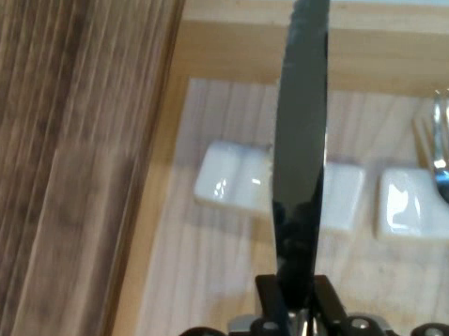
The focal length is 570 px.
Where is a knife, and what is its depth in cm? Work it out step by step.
Pixel: (300, 138)
Endpoints: (274, 147), (325, 150)
Size in pixels = √((325 - 274)² + (150 - 147)²) = 51 px
Physical size ≈ 1.3 cm
Depth = focal length × physical size / size in pixels = 570 × 1.3 / 51 = 14.5 cm
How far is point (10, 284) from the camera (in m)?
0.305
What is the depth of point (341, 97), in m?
0.390
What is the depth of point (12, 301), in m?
0.304
